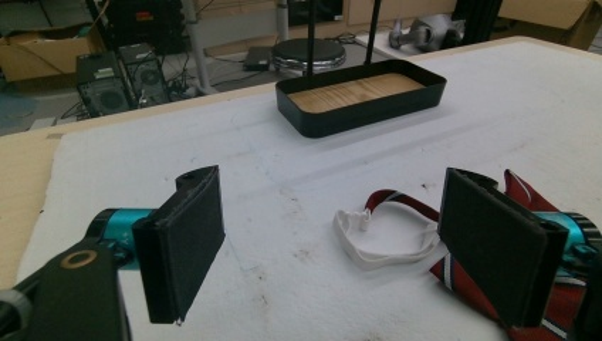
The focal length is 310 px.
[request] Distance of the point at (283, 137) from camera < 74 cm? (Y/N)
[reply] Y.
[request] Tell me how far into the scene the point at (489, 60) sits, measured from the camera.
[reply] 51.6 cm.
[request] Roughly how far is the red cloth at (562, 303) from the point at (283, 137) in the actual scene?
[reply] 25.7 cm.
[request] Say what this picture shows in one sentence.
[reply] A white-topped table seen between two dark gripper fingers, with a black-rimmed tray and a red striped fabric item with a white strap on it.
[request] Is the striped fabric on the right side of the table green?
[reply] No, the striped fabric is red, with pale and dark stripes.
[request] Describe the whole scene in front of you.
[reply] Your two dark gripper fingers, with teal parts behind them, are held apart over a white tabletop. A red striped fabric item with a white strap lies by the right finger, and a black-rimmed tray with a wood-look base sits toward the back. Behind the table is a cluttered room with cardboard boxes, black equipment and cables on the floor.
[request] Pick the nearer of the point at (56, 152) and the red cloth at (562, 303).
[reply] The red cloth at (562, 303).
